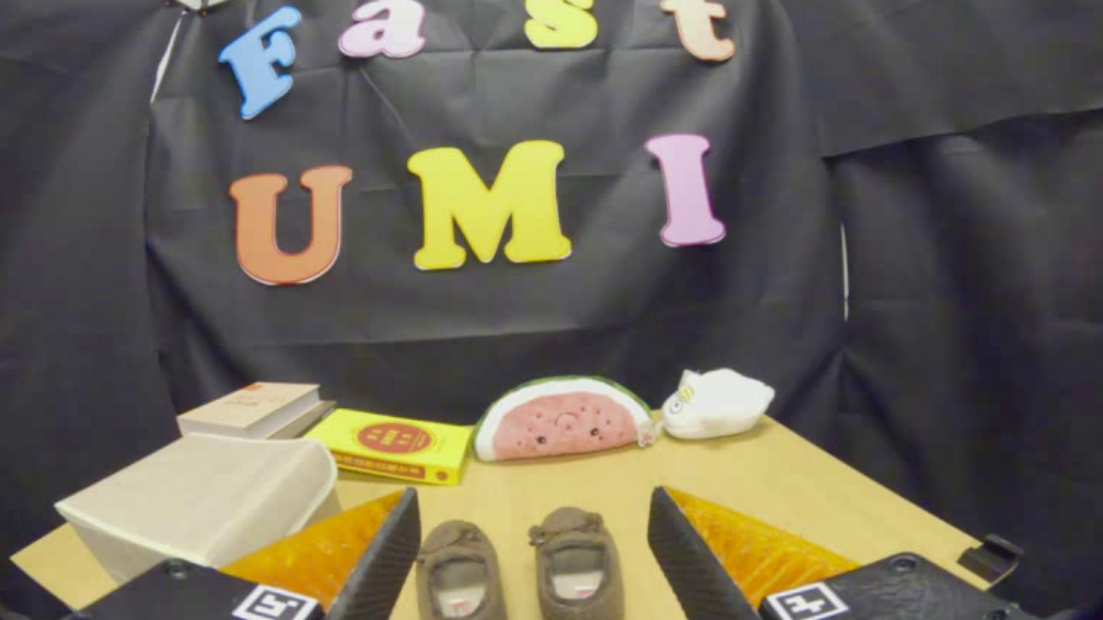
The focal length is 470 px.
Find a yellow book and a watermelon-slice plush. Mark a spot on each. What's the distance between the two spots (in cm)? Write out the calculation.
Yellow book: pixel (381, 445), depth ≈ 68.2 cm
Watermelon-slice plush: pixel (563, 416), depth ≈ 74.2 cm
Difference in the image plane ≈ 29.7 cm
Depth difference = 74.2 − 68.2 = 6.0 cm
Straight-line distance = √(difference in the image plane² + depth difference²) = √(29.7² + 6.0²) = 30.3 cm
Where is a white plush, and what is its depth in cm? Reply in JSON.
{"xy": [718, 401], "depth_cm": 72.5}
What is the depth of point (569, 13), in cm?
108.9
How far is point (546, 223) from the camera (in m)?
1.077
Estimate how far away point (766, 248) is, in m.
1.090
